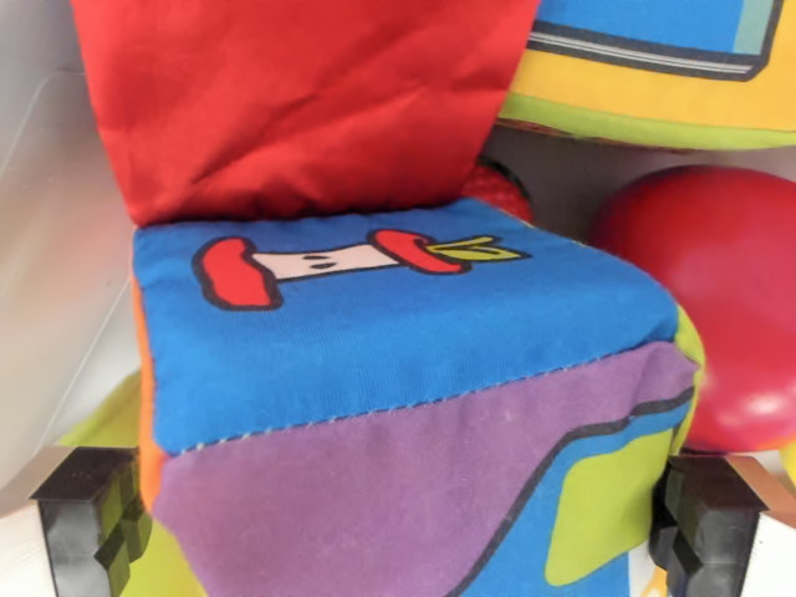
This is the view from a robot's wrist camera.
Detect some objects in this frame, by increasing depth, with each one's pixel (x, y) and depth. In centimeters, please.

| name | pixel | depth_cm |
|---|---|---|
| yellow fabric toy | [673, 74] | 11.7 |
| red plastic ball | [721, 240] | 15.1 |

